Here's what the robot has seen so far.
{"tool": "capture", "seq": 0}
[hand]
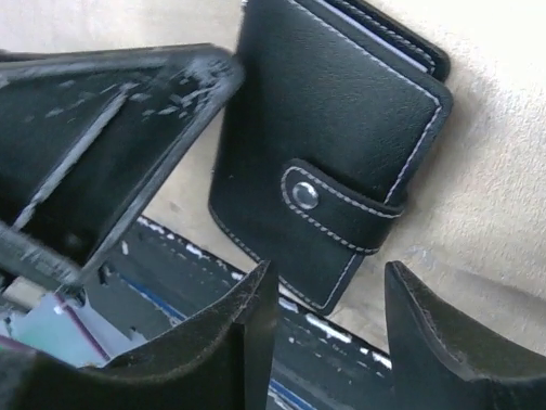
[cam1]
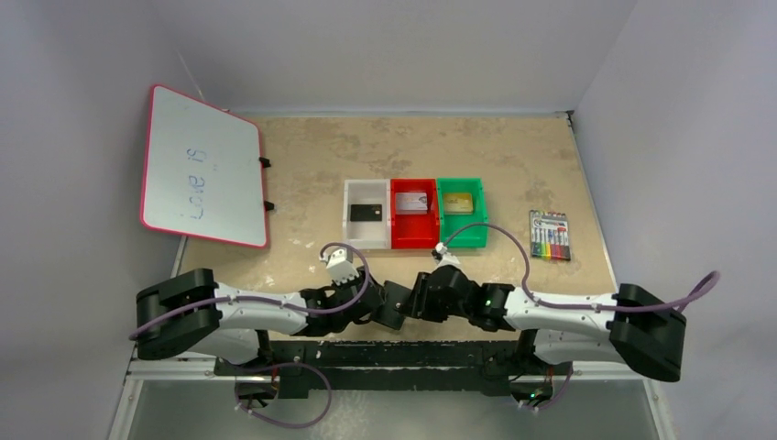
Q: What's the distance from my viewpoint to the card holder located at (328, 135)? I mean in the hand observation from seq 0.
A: About 14 cm.
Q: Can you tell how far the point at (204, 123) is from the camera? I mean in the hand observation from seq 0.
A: About 15 cm.
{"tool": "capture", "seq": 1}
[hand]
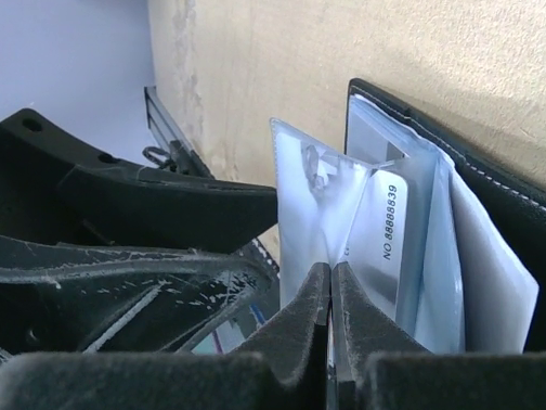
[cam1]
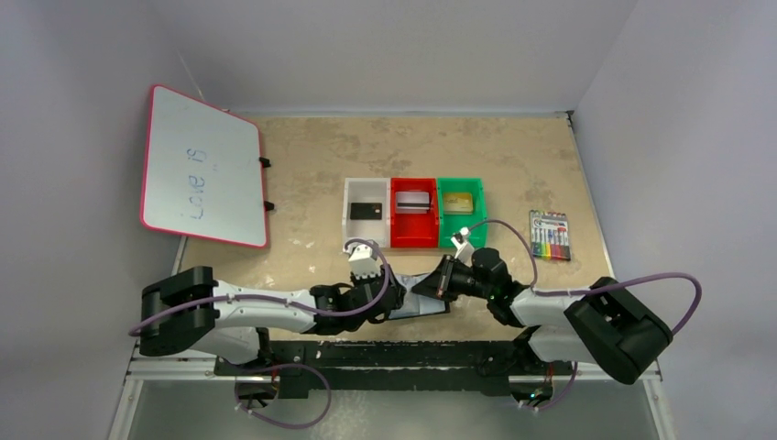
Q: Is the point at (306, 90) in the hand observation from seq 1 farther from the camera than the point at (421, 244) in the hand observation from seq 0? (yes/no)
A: Yes.
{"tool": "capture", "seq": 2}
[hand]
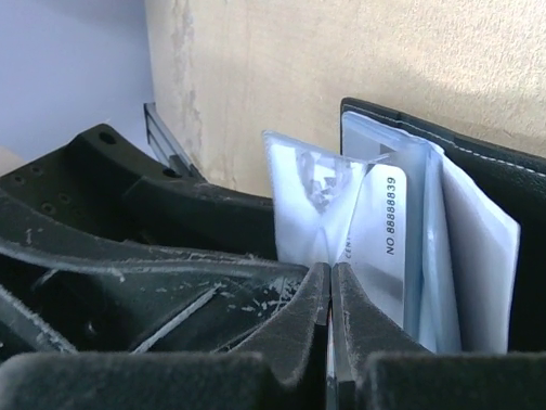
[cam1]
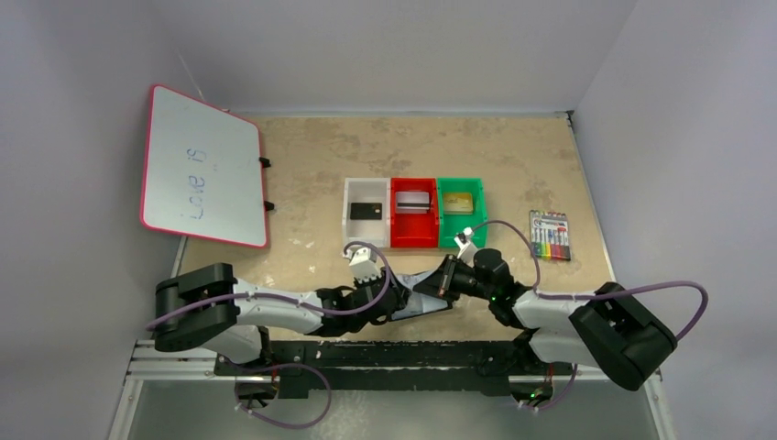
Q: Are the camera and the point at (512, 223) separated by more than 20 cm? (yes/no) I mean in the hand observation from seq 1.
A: No.
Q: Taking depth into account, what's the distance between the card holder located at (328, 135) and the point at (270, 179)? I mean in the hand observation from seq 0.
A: About 3 cm.
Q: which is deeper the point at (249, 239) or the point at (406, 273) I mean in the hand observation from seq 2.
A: The point at (249, 239).
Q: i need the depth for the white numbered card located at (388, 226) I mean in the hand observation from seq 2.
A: About 13 cm.
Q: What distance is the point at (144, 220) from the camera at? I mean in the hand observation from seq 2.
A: About 22 cm.
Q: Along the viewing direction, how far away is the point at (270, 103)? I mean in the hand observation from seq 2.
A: About 30 cm.
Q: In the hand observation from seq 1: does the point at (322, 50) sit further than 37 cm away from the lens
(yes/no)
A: No.
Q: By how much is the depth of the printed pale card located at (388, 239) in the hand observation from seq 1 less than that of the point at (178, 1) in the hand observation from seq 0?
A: 7 cm.
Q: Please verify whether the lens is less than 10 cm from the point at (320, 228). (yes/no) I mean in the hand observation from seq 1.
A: No.
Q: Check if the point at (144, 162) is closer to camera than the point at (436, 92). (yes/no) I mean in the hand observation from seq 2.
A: No.
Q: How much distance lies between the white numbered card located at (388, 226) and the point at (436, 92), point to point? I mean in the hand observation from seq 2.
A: About 5 cm.
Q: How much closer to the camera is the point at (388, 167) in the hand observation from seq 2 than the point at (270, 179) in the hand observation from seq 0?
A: 4 cm.
